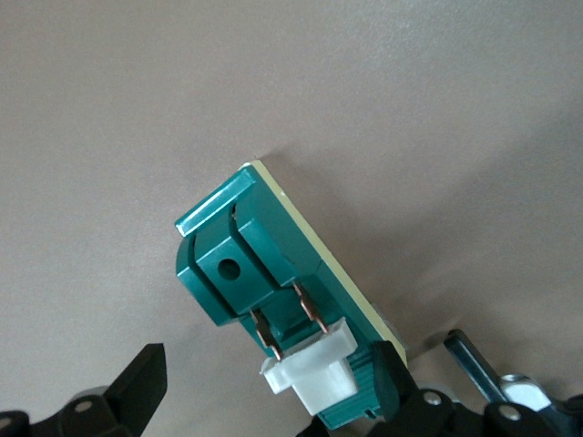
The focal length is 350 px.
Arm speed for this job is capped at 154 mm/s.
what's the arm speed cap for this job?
The arm speed is capped at 154 mm/s.

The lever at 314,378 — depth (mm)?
136 mm

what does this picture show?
A close view of a small teal plastic component with a white piece and metal pins, lying on a plain light surface near black gripper parts.

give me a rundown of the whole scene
A teal plastic part with a cream strip along one side, a white plastic piece and two copper-coloured metal pins sits on a plain grey-beige surface. Black gripper parts come in from the bottom left and bottom right corners. Soft shadows fall to the right of the part.

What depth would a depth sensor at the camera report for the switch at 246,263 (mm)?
128 mm

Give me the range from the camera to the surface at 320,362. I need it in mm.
134 mm

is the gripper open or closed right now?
Open, fingers apart

